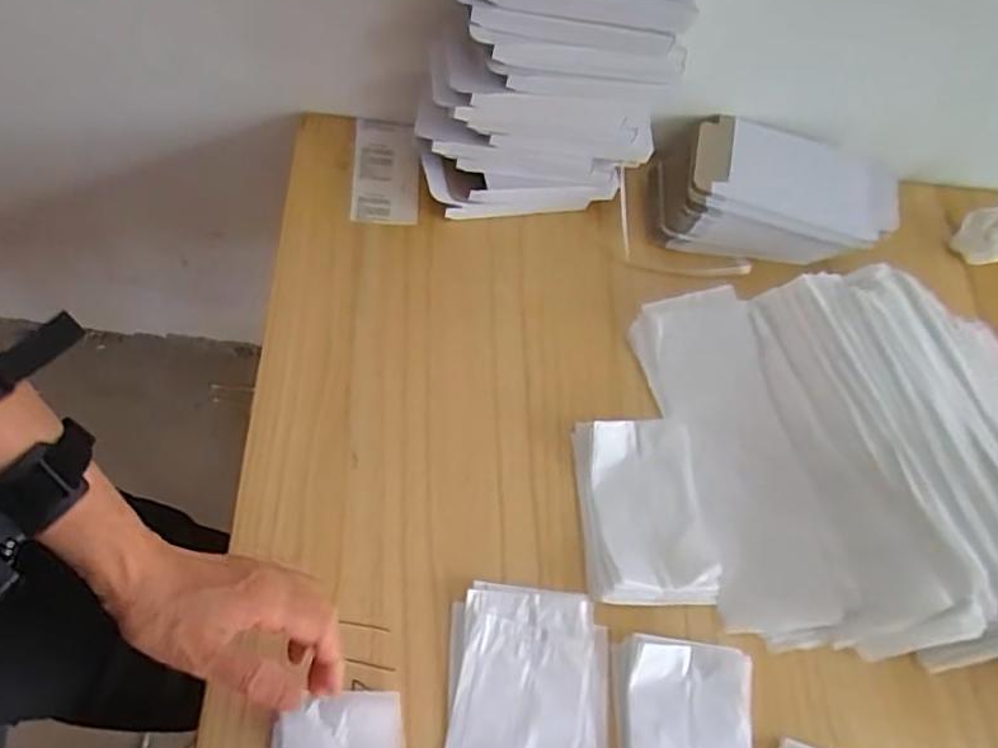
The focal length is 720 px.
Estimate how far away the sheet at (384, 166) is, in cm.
69.0
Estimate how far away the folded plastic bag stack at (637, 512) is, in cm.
53.6
